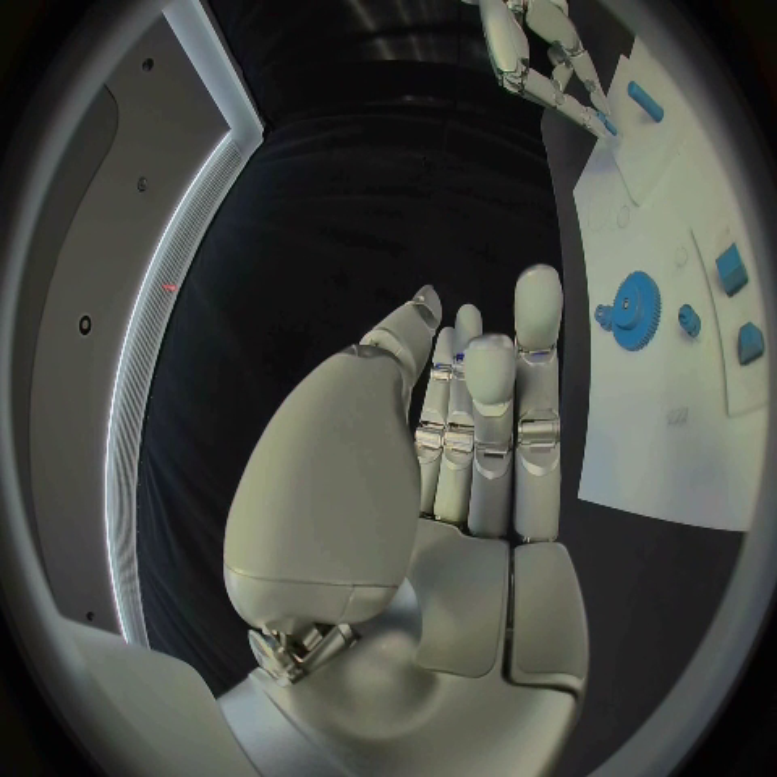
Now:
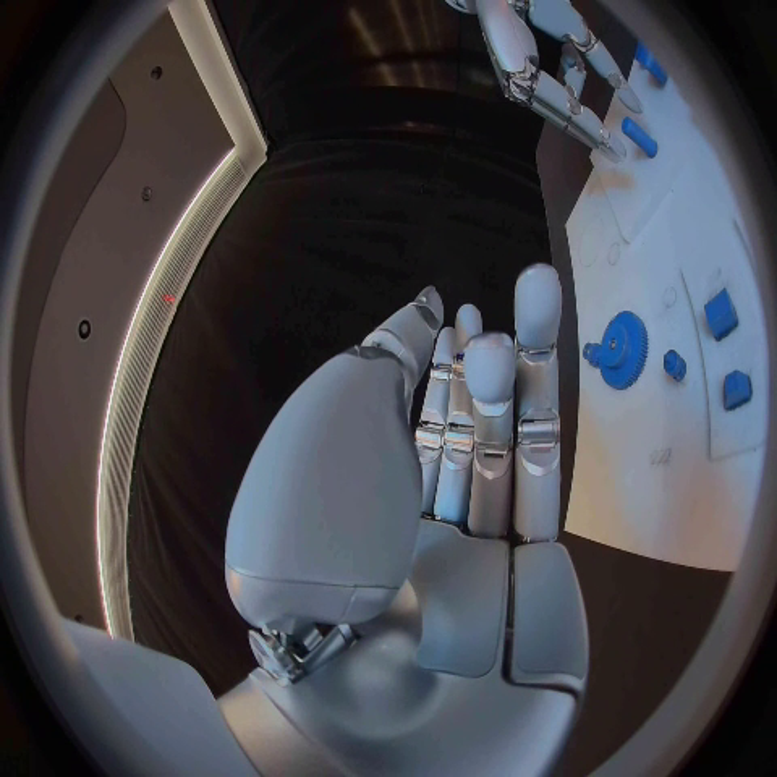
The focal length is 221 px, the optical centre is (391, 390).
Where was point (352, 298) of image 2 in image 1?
[355, 273]
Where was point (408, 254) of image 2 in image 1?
[411, 227]
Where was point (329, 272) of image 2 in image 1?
[331, 248]
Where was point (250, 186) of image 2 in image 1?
[247, 169]
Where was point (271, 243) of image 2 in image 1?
[270, 223]
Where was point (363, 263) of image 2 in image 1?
[365, 237]
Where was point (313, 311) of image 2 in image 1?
[315, 288]
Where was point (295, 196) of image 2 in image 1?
[293, 175]
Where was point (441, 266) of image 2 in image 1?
[445, 238]
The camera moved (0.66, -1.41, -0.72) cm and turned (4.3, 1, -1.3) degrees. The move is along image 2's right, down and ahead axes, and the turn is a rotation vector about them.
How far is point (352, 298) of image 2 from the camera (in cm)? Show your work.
Match in image 1: (355, 273)
Lens distortion: too large to triangulate
Estimated depth ≈ 70.6 cm
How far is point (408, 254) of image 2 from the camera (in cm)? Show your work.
Match in image 1: (411, 227)
Lens distortion: too large to triangulate
Estimated depth ≈ 71.4 cm
